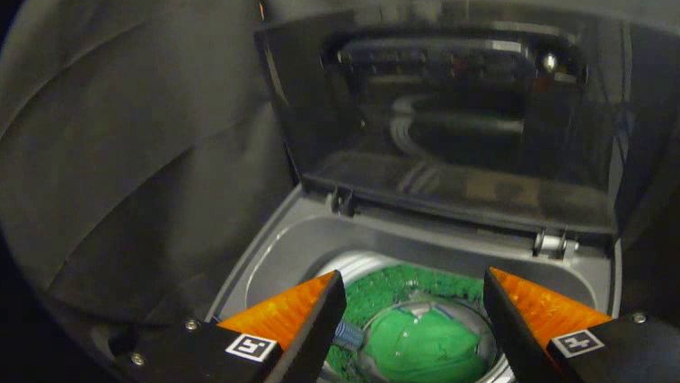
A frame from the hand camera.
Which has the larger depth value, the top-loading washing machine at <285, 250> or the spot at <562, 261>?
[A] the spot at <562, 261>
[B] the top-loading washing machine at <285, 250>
[B]
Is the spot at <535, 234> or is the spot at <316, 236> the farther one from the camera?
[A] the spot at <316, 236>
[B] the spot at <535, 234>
[A]
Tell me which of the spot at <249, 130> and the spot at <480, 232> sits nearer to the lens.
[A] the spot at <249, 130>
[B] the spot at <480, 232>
[B]
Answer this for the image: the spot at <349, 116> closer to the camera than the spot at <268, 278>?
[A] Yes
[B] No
[A]
